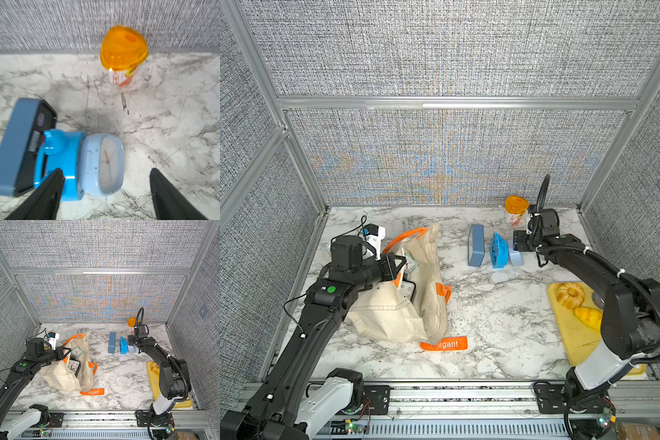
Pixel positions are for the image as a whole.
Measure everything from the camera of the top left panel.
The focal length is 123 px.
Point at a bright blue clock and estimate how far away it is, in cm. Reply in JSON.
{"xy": [61, 150], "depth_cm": 18.1}
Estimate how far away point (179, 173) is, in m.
0.255
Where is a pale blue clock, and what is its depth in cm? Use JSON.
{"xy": [100, 161], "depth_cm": 19.8}
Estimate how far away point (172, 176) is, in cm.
25.3
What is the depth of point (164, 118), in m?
0.298
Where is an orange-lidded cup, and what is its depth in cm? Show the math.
Location: (123, 50)
Endpoints: (109, 71), (136, 31)
Apparent size = sqrt((136 - 109)^2 + (71 - 31)^2) = 48 px
Real size: about 9.5 cm
Distance = focal length * real size / apparent size = 123 * 9.5 / 48 = 24.3 cm
